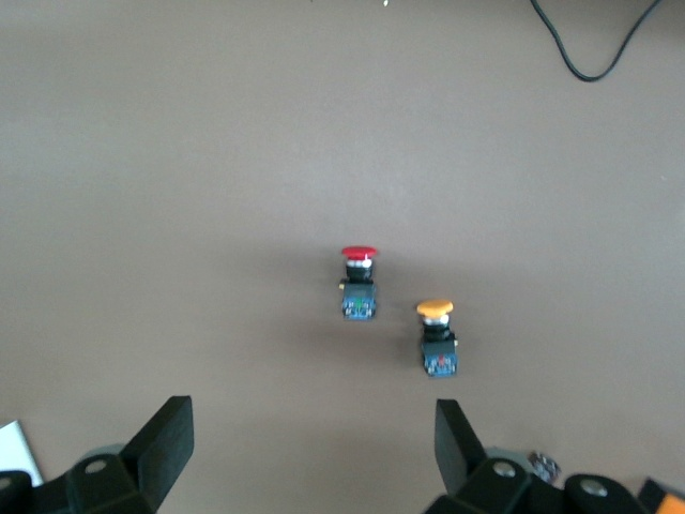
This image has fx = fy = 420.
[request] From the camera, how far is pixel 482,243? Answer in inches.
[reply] About 18 in.
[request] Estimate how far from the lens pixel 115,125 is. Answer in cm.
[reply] About 47 cm.
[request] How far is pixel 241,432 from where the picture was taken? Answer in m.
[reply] About 0.50 m.
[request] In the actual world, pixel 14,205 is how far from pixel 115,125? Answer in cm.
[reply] About 16 cm.
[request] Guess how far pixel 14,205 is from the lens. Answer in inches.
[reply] About 19 in.
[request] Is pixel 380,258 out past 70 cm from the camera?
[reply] No.
